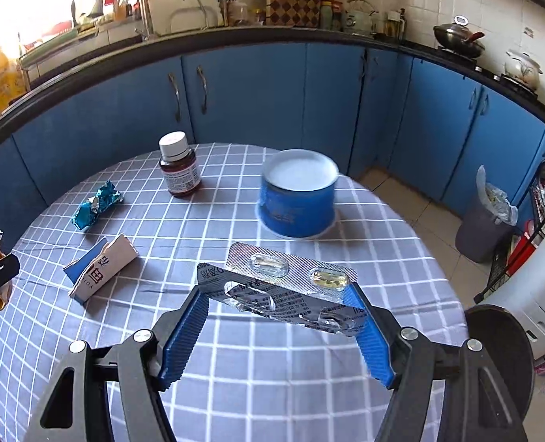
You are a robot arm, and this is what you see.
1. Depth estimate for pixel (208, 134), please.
Roughly 543 millimeters.
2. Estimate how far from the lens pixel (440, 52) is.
Pixel (440, 52) sits about 886 millimeters away.
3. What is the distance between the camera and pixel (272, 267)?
About 139 millimeters from the camera.
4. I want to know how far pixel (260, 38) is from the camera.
471 millimeters, roughly.
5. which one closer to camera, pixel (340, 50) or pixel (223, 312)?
Pixel (223, 312), I think.
